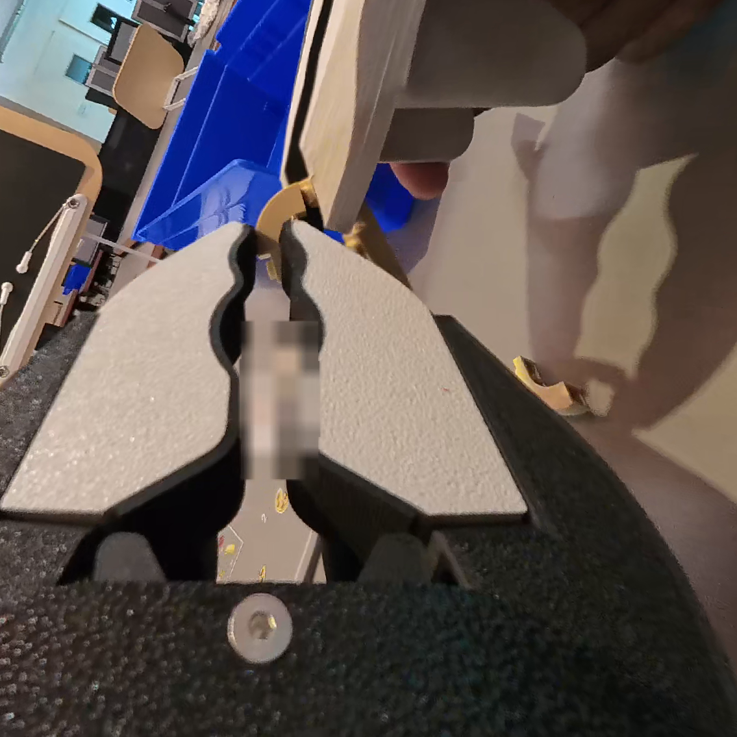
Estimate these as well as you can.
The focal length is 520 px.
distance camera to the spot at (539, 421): 0.084 meters
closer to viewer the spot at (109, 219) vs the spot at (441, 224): The spot at (441, 224)
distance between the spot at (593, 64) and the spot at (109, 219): 2.527 meters
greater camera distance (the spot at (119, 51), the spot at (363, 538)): The spot at (119, 51)
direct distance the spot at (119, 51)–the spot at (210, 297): 2.799 meters
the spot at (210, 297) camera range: 0.093 meters
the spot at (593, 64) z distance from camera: 0.162 meters
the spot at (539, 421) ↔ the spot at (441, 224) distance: 0.194 meters
